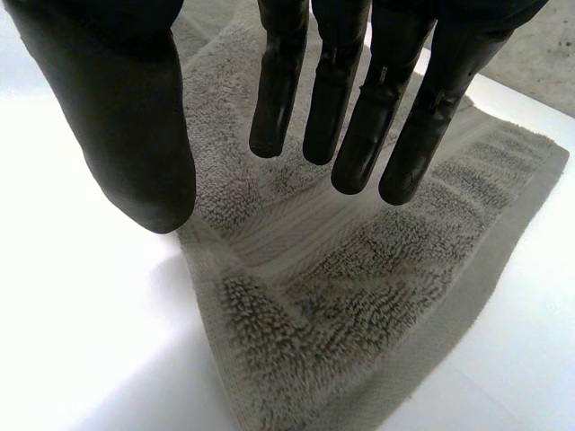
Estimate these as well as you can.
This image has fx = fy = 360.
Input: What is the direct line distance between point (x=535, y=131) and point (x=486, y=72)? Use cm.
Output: Roughly 16.2 cm
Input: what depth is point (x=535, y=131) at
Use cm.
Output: Roughly 44.3 cm
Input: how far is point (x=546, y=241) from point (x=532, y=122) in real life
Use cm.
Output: Roughly 23.0 cm
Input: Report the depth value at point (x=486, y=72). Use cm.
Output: Roughly 55.3 cm
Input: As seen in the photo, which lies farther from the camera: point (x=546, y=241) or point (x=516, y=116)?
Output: Point (x=516, y=116)
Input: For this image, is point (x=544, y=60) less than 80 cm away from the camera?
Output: Yep
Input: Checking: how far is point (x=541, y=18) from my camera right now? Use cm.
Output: Roughly 48.9 cm
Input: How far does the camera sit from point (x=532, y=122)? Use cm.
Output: Roughly 46.0 cm
